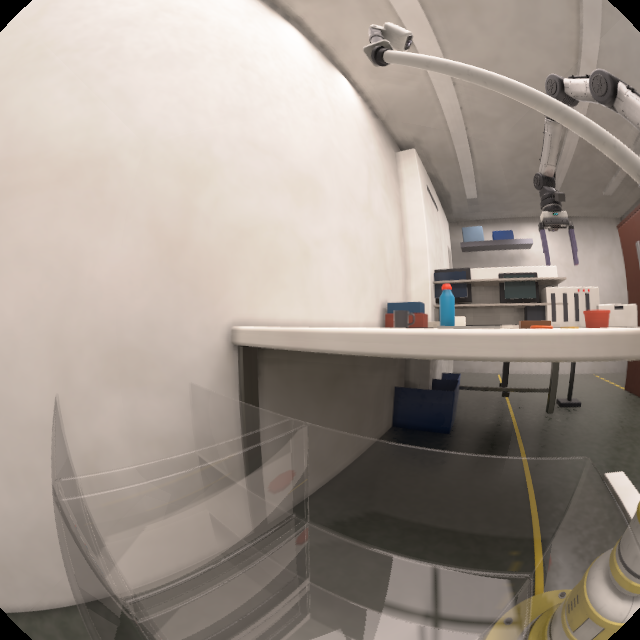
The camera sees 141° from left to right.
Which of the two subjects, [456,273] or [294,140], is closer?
[294,140]

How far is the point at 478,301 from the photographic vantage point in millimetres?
2030

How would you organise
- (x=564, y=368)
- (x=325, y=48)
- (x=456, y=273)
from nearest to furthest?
(x=325, y=48) < (x=456, y=273) < (x=564, y=368)

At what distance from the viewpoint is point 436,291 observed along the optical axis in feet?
6.769

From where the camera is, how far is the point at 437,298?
209.4 cm

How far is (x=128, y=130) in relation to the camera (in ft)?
1.266

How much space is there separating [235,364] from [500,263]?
447.3 centimetres

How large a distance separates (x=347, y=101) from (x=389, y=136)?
89.5 cm

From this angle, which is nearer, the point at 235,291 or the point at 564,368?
the point at 235,291

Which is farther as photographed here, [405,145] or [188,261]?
[405,145]

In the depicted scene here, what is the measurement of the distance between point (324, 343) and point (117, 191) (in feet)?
1.898

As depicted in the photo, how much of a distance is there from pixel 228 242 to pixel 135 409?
49.9 cm

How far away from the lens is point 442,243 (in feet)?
8.985

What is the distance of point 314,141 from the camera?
3.327ft

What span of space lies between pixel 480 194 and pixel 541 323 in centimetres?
327.5

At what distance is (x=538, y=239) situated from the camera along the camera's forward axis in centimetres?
312.0

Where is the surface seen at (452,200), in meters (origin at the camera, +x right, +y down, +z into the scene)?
(1.988, -1.793, 3.258)

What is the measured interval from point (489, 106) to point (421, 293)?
6.136 feet

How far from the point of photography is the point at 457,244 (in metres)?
4.000

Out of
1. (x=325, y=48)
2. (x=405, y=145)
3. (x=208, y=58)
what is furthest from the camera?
(x=405, y=145)

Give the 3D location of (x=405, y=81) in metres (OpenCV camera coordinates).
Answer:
(0.668, -1.863, 1.337)

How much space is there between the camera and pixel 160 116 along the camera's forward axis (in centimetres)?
44.5

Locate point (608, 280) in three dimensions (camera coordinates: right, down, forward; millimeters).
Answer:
(4775, -654, 2318)
